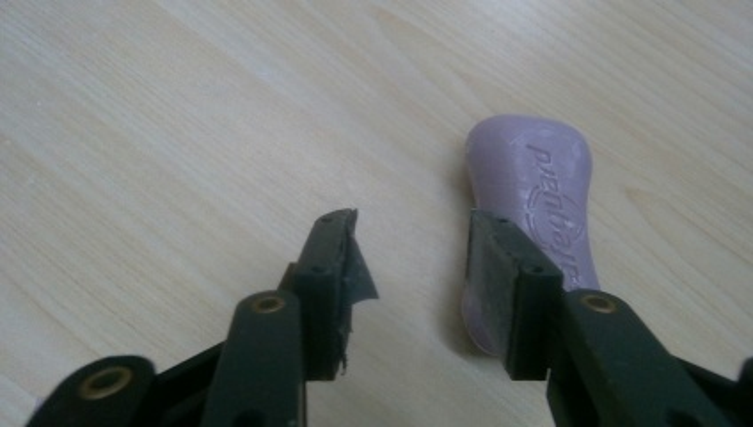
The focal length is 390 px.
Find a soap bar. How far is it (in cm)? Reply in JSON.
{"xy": [526, 152], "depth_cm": 14.8}
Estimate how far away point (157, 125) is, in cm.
15.9
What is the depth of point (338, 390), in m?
0.144
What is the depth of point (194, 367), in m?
0.063
